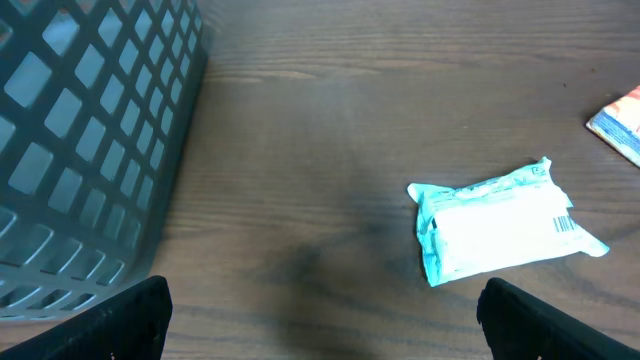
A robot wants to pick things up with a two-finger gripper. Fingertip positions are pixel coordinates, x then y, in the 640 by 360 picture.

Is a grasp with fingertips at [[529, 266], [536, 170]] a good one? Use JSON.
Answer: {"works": false, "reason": "finger_hits_object"}

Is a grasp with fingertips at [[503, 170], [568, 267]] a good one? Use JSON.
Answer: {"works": true}

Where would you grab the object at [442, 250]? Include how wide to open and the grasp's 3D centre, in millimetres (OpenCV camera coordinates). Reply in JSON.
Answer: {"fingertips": [[477, 176], [522, 281]], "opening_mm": 90, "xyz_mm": [138, 35, 256]}

